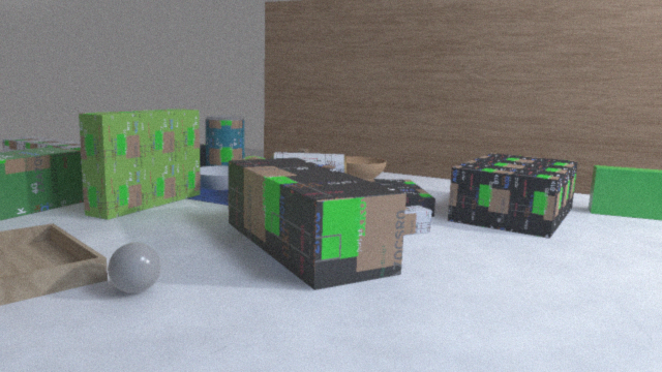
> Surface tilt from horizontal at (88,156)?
90°
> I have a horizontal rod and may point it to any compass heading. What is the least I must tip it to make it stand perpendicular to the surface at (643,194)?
0°
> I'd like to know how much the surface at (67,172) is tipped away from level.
90°
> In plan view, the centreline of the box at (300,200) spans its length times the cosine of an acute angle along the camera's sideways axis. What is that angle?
61°
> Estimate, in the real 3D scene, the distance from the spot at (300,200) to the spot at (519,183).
322 millimetres
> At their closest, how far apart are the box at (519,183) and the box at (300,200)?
182 millimetres
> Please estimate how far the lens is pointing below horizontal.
11°
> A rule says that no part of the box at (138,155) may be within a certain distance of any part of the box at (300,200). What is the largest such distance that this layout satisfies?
134 millimetres
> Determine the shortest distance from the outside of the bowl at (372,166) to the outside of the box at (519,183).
203 millimetres
